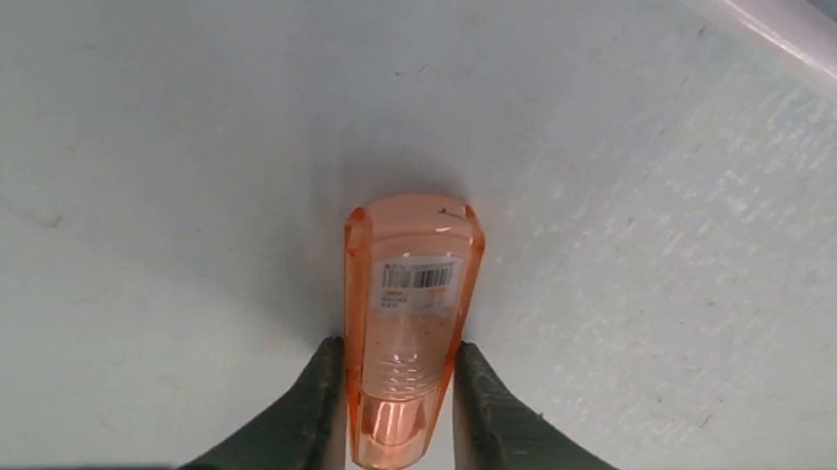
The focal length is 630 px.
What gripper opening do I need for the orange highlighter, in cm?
2.3 cm
